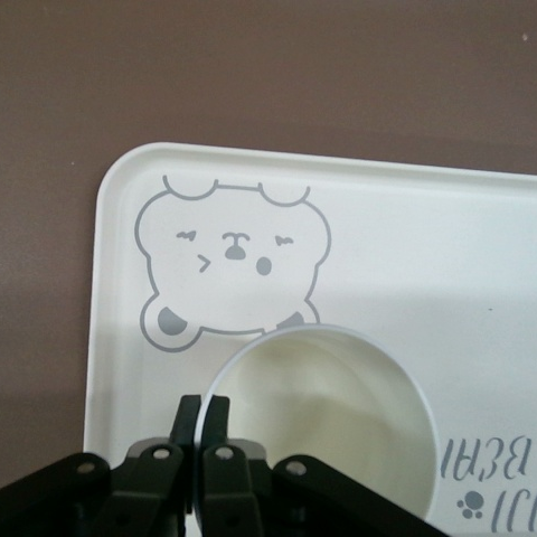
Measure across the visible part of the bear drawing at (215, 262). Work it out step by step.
True span ≈ 9.3 cm
Endpoints: (145, 262), (322, 262)
Span in pixels = 322 - 145 = 177 px
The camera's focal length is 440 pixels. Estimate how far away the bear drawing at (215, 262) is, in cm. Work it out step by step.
Distance = focal length · true span / span in pixels = 440 · 9.3 / 177 = 23.1 cm
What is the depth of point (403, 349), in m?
0.237
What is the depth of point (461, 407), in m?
0.240
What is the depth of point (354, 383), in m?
0.188
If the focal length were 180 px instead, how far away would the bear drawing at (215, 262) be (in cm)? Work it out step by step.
Distance = focal length · true span / span in pixels = 180 · 9.3 / 177 = 9.5 cm
